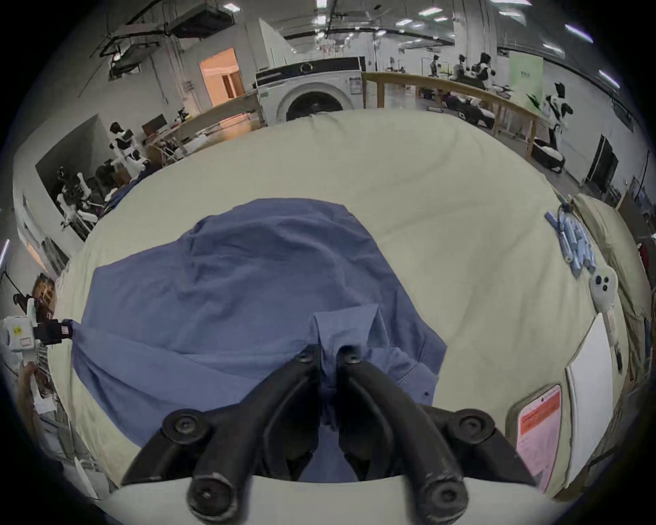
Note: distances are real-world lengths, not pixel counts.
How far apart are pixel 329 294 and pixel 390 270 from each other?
66 mm

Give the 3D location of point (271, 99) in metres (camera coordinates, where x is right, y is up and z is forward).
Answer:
(-0.323, 0.924, 0.820)

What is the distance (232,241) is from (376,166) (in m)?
0.251

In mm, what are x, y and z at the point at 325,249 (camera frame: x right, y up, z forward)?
(-3, 15, 214)

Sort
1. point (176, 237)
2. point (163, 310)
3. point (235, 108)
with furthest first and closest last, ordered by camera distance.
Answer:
point (235, 108) → point (176, 237) → point (163, 310)

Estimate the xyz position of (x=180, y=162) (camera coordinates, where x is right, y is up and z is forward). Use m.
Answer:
(-0.657, 0.448, 0.629)

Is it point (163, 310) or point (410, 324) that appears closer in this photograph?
point (410, 324)

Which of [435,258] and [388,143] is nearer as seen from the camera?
[435,258]

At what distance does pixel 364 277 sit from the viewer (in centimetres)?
20.4

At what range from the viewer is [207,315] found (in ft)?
0.638

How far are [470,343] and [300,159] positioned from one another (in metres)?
0.388

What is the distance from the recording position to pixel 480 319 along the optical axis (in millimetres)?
136

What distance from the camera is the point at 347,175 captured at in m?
0.285

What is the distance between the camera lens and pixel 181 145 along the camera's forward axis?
1.138 m

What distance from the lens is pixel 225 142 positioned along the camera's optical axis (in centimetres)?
61.7

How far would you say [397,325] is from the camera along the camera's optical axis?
0.165m

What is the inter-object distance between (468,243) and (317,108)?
1.168 metres

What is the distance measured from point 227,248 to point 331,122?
1.687ft

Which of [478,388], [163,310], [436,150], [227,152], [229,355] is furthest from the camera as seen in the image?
[227,152]

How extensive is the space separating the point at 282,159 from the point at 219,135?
1.683 meters

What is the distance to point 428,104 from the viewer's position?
3114mm

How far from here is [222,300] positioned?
20.3 cm

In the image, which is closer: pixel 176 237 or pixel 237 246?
pixel 237 246
